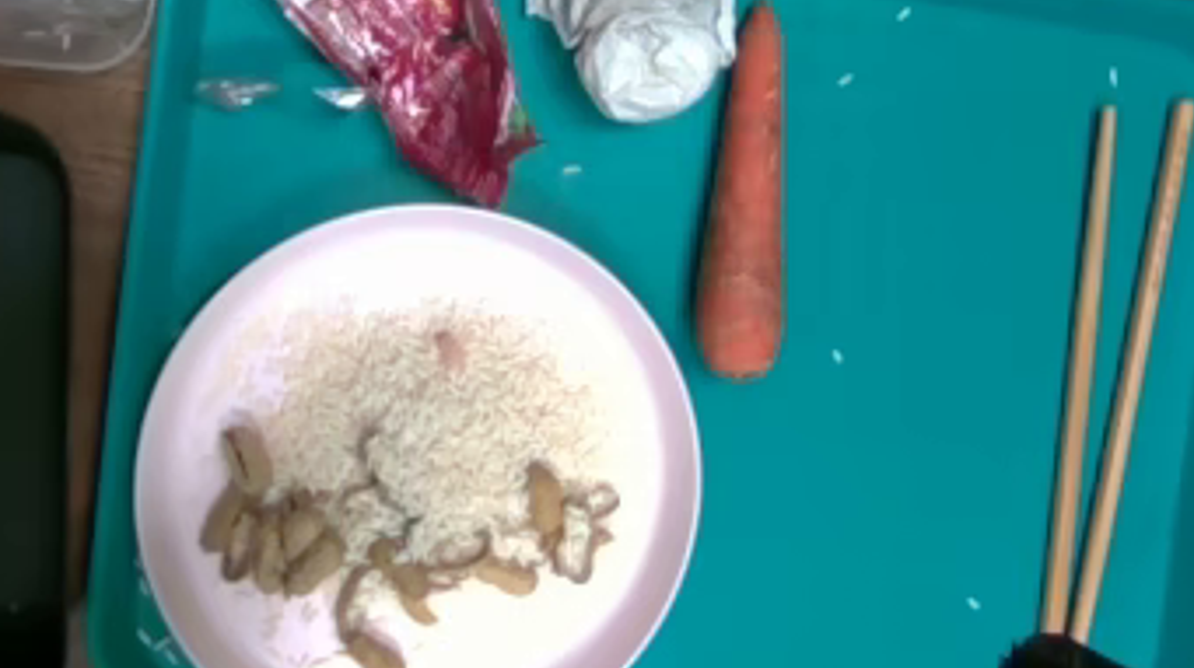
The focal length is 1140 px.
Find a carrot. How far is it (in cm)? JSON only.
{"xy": [744, 250], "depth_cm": 38.3}
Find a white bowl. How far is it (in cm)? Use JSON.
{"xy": [516, 659], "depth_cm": 39.1}
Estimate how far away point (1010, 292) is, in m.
0.42
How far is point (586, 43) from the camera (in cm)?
37.0
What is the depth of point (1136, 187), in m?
0.43
